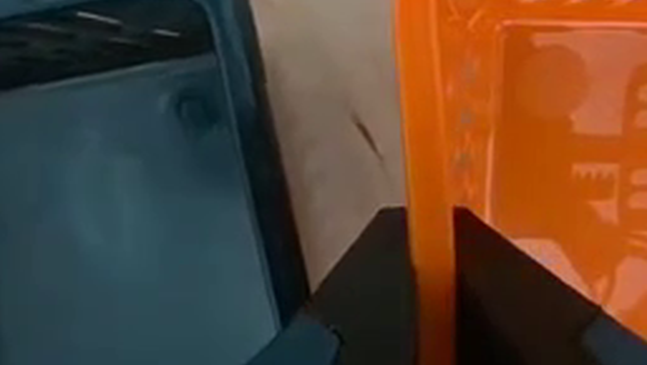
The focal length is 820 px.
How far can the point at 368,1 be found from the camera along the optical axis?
5.37 inches

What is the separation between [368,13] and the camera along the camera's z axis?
5.39 inches

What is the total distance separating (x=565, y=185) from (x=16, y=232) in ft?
0.322

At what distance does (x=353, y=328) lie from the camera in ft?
0.237

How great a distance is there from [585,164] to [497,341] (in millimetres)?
68

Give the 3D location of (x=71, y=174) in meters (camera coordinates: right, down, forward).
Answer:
(-0.045, -0.002, 0.149)

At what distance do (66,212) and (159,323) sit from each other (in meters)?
0.027

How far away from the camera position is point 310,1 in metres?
0.138

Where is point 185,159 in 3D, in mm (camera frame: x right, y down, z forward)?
(-24, -4, 146)

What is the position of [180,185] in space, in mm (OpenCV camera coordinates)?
(-25, 0, 148)

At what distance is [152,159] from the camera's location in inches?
5.79

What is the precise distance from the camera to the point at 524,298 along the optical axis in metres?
0.079

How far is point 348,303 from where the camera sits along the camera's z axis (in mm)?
78

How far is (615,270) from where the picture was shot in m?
0.142

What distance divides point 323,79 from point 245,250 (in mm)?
34

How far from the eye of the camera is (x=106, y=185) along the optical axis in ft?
0.489
